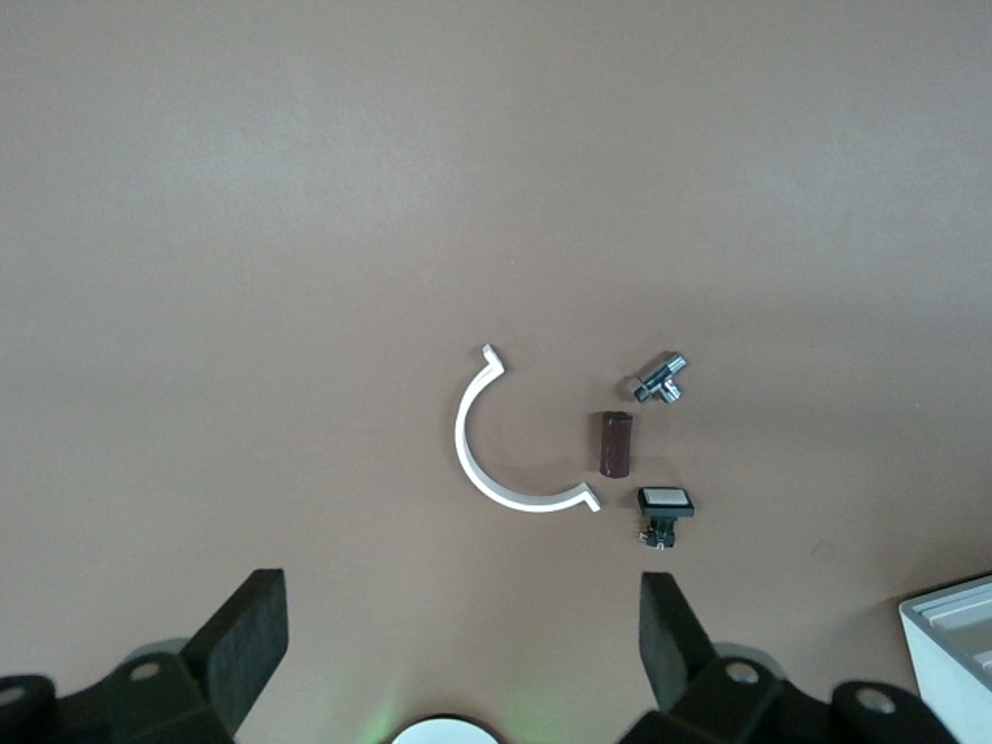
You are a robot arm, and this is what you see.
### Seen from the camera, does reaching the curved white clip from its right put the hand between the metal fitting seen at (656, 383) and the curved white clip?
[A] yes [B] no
A

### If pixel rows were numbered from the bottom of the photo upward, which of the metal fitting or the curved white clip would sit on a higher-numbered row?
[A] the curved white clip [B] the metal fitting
B

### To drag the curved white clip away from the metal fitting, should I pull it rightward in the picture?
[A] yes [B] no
B

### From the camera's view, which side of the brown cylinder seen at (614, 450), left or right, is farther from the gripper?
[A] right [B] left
A

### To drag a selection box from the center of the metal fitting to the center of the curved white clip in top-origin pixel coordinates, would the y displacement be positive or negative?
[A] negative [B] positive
B

